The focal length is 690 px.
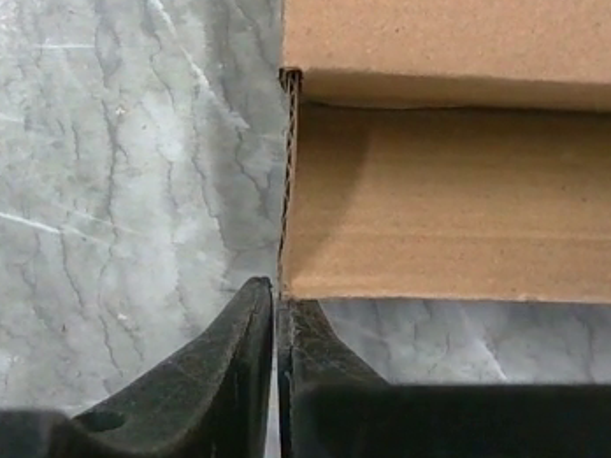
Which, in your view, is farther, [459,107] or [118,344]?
[118,344]

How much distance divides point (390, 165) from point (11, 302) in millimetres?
99

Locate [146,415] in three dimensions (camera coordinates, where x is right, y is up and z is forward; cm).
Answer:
(-1.7, -2.0, 7.6)

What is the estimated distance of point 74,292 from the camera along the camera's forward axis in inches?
6.42

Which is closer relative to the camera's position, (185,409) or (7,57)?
(185,409)

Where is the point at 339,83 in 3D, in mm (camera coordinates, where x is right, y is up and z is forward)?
(5, 23, 110)

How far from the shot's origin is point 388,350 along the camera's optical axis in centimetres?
16.6

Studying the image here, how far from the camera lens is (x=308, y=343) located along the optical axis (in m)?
0.10

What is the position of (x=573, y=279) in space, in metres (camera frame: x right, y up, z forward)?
(0.049, -0.009, 0.126)

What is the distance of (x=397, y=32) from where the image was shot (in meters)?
0.10

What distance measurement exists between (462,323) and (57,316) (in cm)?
9.6

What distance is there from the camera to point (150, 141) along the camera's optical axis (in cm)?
15.9

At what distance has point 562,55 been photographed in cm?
10.5

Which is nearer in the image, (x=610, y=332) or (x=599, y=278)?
(x=599, y=278)

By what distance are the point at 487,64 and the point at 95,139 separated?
93mm

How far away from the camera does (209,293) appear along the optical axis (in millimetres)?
164

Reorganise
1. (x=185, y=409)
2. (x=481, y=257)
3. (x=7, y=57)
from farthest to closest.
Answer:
1. (x=7, y=57)
2. (x=481, y=257)
3. (x=185, y=409)

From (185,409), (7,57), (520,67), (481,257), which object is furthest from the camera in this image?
(7,57)

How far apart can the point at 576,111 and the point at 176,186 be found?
88mm

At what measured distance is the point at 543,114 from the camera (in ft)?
0.39

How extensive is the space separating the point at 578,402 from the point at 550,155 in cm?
9.2

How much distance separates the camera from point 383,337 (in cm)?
16.6
